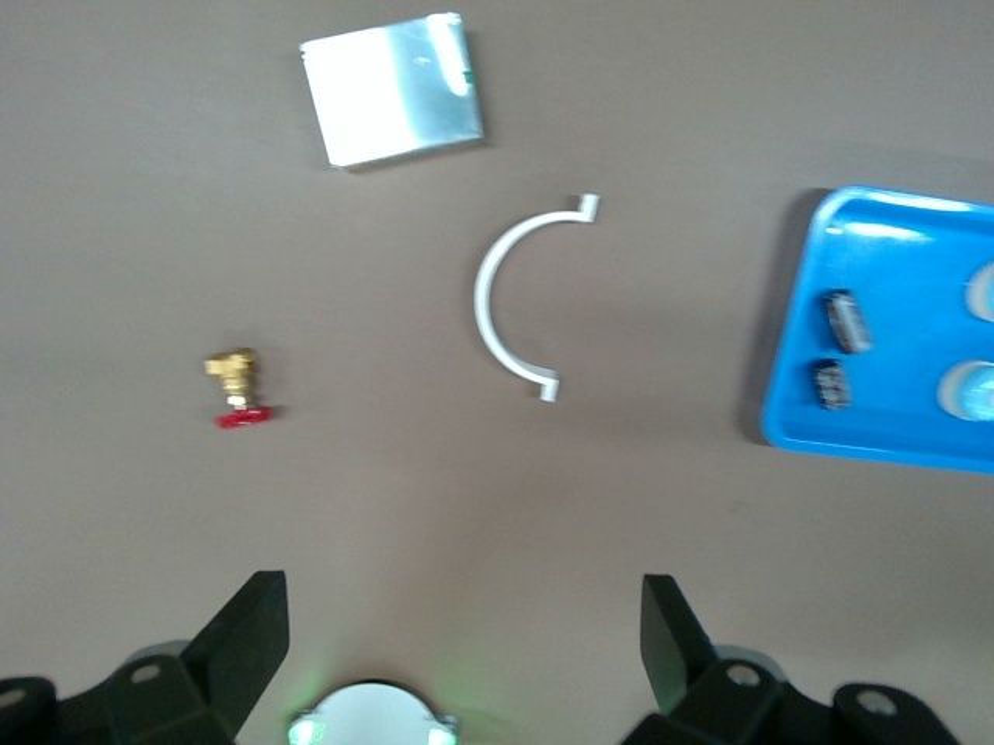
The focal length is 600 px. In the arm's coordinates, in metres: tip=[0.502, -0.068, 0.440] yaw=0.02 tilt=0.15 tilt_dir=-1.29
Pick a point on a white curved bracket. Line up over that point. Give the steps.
White curved bracket: pixel (544, 376)
Going straight down, the gripper lands at: (474, 338)
Gap right in the picture: about 0.068 m
Gap up in the picture: about -0.035 m
Picture right, in the arm's axes = (cos(yaw), sin(yaw)) = (cos(0.02), sin(0.02)) = (1.000, 0.020)
Picture up, in the arm's axes = (-sin(yaw), cos(yaw)) = (-0.020, 1.000)
Move = gap right * picture right + gap up * picture up = 0.068 * (1.000, 0.020) + (-0.035) * (-0.020, 1.000) = (0.069, -0.034) m
Target = tip + move = (0.502, -0.068) + (0.069, -0.034) = (0.571, -0.102) m
Length of the move = sqrt(0.069^2 + (-0.034)^2) = 0.077 m
Lined up already (within 0.02 m)? 0.077 >= 0.02, so no
